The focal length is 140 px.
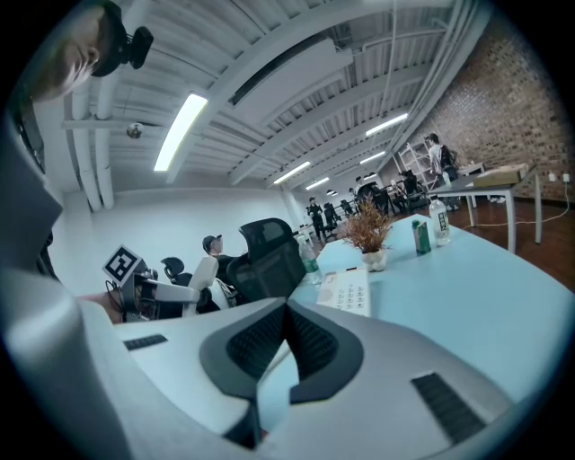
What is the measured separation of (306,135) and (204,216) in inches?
119.36

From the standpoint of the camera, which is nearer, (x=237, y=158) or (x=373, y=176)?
(x=237, y=158)

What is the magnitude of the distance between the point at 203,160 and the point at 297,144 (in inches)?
90.65

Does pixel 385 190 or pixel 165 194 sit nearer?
pixel 385 190

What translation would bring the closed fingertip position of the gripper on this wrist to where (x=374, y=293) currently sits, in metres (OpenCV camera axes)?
(0.275, 0.149, 0.255)

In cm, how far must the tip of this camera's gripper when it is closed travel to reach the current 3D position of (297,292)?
52.3

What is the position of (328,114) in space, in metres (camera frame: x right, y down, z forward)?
(0.745, -2.141, 2.045)

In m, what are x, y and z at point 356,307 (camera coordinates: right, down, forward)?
(0.175, 0.204, 0.301)

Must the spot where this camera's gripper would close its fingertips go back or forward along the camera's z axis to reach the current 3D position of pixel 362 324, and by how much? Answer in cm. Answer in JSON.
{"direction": "back", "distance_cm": 3.7}

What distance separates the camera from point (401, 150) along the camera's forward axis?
3.702 meters

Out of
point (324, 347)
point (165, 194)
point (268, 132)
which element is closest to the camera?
point (324, 347)

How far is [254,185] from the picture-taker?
4014mm

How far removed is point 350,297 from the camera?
338mm

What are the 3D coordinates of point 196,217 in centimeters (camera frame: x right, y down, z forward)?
(-182.7, -21.8, 238.7)

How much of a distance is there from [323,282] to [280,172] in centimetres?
415.0

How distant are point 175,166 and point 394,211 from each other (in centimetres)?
547.9

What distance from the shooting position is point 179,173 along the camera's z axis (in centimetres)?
227.2

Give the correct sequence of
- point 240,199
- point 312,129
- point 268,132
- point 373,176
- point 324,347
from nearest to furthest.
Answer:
point 324,347
point 268,132
point 312,129
point 240,199
point 373,176

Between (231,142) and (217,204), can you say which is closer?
(231,142)

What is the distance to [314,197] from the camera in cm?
472.5

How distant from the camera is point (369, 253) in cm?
46.1

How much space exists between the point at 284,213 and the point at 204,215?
2719mm

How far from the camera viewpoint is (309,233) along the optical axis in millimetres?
4539

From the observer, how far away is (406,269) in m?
0.372

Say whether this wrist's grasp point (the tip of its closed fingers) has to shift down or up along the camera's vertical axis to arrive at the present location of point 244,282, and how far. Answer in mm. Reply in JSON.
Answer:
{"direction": "down", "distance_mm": 149}

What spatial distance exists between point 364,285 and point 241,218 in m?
3.275

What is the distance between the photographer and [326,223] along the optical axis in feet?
13.677
